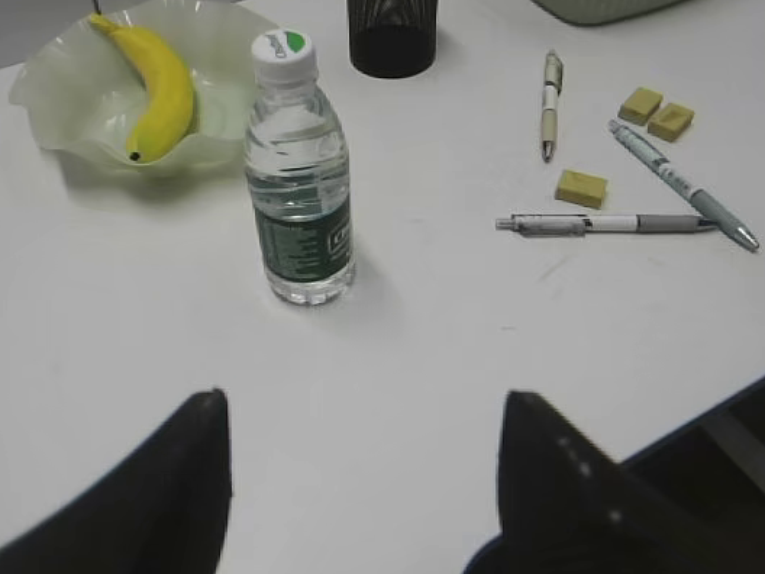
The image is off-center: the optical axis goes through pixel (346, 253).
> Determine the 3D coordinates of the bottle in the camera frame, defined as x right, y down, z forward, and express them in cm.
(-2.6, -5.6, 36.8)
> position of the yellow eraser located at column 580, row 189 wrt camera, x right, y down, z forward, units cm?
(16.3, -4.3, 49.9)
